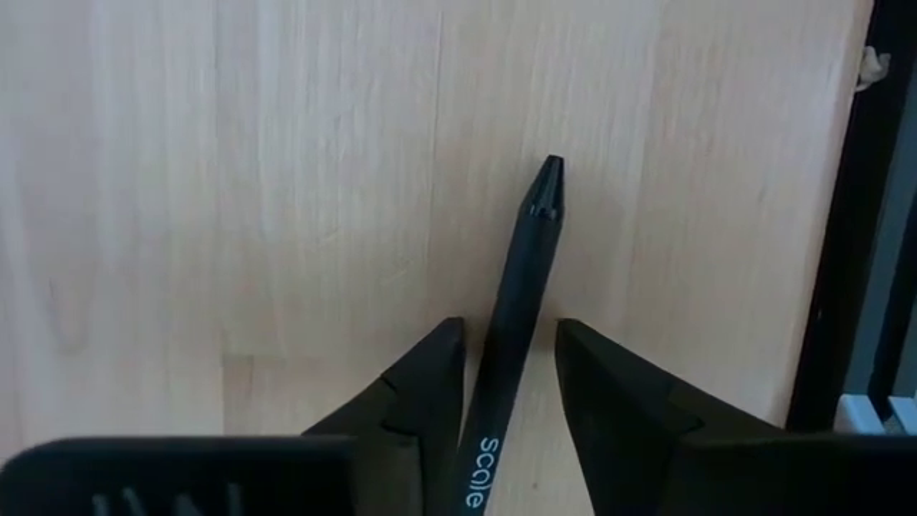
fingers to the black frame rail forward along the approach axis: 0.6 cm.
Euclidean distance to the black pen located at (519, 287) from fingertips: 1.6 cm.
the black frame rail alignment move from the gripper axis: 7.8 cm right / 2.9 cm up.
